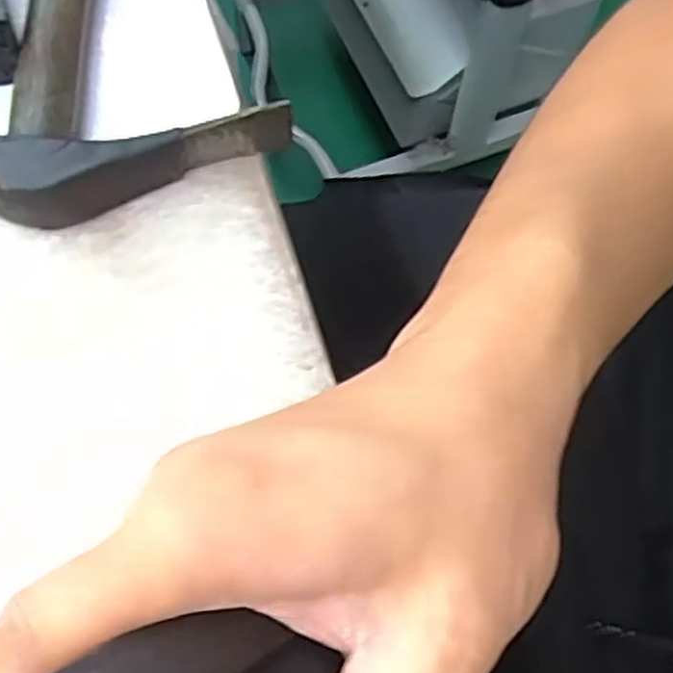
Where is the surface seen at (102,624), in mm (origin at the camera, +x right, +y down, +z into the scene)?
(-46, 56, 142)

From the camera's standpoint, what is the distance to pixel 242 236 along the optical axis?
0.287 meters

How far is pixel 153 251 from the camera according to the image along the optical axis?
11.10 inches

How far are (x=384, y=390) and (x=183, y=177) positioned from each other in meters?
0.151

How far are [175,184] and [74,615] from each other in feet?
0.614

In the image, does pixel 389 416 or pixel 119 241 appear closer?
pixel 389 416

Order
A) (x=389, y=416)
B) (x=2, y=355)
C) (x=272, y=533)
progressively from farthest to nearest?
(x=2, y=355), (x=389, y=416), (x=272, y=533)

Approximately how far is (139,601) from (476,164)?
3.400 ft

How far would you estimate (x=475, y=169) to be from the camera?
1116mm

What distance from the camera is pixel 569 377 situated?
198mm

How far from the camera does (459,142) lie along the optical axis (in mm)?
1074

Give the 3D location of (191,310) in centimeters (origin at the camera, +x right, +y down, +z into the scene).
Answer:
(-5.2, -0.8, 27.2)

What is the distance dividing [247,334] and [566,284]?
0.372 ft

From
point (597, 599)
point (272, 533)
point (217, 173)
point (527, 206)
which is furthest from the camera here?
point (597, 599)

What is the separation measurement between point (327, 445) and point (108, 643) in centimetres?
5.9

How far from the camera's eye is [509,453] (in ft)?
0.561

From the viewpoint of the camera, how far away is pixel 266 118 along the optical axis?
28.8 cm

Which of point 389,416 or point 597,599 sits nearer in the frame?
point 389,416

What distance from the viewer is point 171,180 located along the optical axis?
289mm

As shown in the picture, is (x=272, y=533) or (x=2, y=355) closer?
(x=272, y=533)

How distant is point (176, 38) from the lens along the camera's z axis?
0.503 metres

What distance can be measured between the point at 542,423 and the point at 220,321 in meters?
0.128

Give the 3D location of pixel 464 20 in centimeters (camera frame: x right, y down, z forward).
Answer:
(15.5, -38.1, 98.6)
